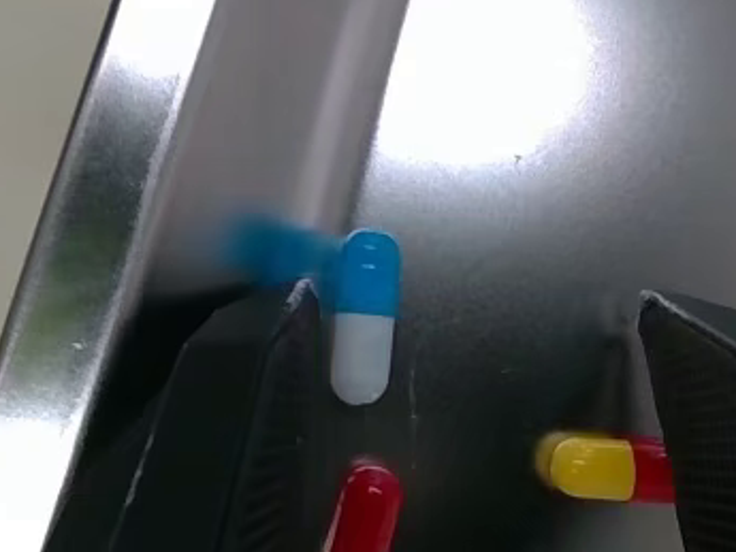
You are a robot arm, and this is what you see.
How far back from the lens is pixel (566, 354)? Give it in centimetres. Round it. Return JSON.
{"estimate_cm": 11}

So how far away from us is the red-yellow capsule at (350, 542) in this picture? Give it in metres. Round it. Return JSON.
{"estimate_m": 0.10}

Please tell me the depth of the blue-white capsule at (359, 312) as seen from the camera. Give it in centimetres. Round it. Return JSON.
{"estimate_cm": 10}

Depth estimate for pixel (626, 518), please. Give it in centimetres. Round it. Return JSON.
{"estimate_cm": 11}

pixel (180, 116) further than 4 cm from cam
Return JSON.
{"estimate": true}

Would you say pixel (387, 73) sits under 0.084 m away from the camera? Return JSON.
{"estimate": false}

